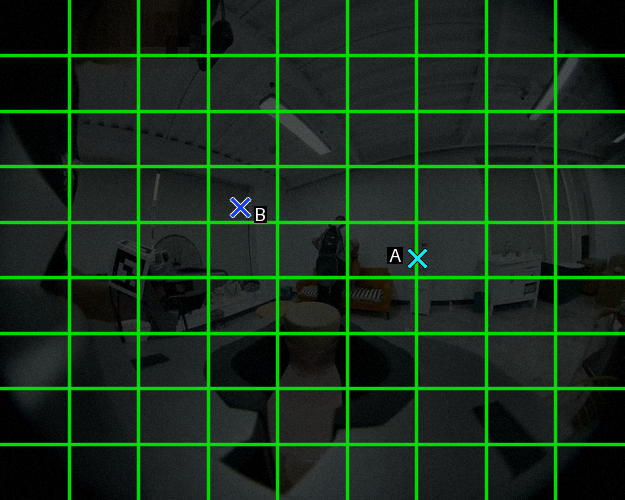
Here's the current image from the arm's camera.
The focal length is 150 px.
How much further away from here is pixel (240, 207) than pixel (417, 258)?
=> 0.85 m
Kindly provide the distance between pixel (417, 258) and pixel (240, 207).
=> 3.41 m
